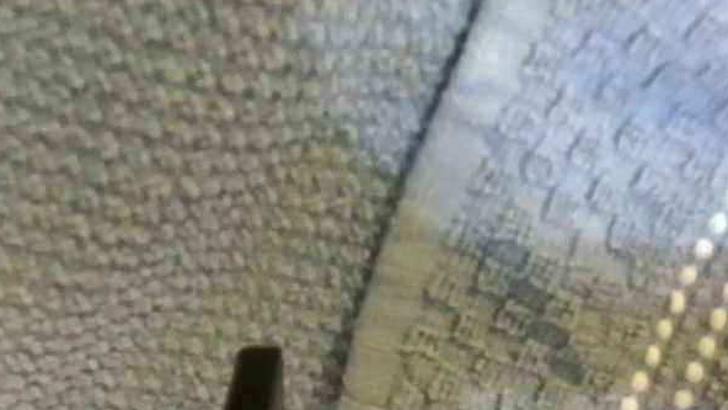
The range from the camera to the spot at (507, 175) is 17.0 centimetres.
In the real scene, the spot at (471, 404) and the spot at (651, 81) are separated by 7.1 centimetres, point to point.
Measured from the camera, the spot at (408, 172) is 16.7 centimetres away.
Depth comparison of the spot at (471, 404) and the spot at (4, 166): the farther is the spot at (471, 404).
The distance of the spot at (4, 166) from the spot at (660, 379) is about 13.2 centimetres.
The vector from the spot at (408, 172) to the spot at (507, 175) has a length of 1.9 centimetres.
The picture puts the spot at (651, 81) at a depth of 16.7 centimetres.
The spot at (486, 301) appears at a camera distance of 17.7 centimetres.
